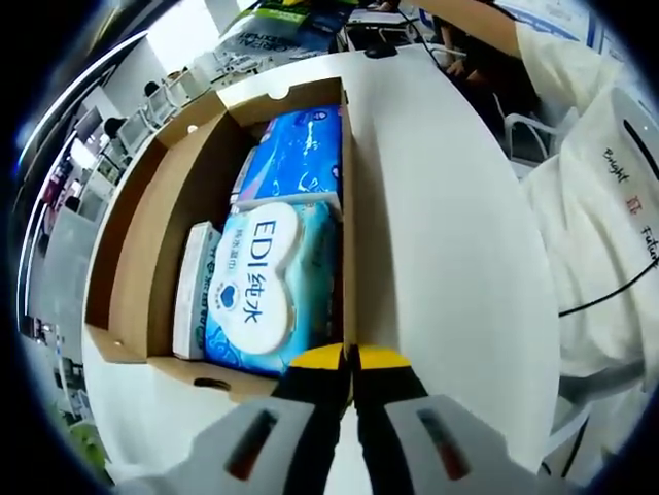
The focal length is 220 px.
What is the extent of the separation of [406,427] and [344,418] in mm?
129

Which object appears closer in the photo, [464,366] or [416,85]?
[464,366]

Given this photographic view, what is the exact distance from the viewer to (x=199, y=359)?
12.6 cm

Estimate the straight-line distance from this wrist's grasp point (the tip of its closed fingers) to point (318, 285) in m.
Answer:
0.04

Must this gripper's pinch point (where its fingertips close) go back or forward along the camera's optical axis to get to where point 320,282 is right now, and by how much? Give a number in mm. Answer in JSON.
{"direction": "forward", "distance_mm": 27}

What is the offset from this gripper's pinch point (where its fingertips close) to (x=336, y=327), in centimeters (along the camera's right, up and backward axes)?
(-0.4, -0.8, -3.7)

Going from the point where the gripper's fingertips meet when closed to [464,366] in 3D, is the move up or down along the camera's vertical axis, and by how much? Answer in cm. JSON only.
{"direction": "down", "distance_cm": 4.8}

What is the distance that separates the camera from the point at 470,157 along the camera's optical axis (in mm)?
226

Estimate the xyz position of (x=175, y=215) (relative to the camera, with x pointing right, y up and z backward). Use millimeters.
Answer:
(-151, 33, -148)

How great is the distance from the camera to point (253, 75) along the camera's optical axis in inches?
18.95

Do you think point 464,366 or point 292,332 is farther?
point 464,366

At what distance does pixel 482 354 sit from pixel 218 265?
232 mm

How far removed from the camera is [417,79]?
0.32 metres

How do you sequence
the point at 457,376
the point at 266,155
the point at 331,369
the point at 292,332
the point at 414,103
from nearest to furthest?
the point at 331,369 → the point at 292,332 → the point at 457,376 → the point at 266,155 → the point at 414,103

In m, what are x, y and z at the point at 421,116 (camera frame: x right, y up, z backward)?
(0.115, 0.204, -0.267)

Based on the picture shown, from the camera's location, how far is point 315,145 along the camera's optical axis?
0.606 feet

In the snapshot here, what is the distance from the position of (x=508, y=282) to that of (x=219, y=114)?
38.1 centimetres

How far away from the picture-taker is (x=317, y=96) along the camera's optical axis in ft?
0.67

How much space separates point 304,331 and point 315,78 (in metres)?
0.50

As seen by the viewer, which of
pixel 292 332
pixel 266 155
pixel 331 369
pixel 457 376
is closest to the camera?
pixel 331 369

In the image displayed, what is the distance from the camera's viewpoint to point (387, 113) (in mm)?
277

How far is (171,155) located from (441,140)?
1.234 feet

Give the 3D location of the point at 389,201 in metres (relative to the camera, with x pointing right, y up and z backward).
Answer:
(0.046, 0.051, -0.217)

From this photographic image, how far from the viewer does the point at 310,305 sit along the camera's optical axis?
13.7 centimetres

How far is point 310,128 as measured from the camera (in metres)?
0.20

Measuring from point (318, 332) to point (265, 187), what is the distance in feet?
0.42

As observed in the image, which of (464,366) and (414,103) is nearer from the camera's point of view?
(464,366)
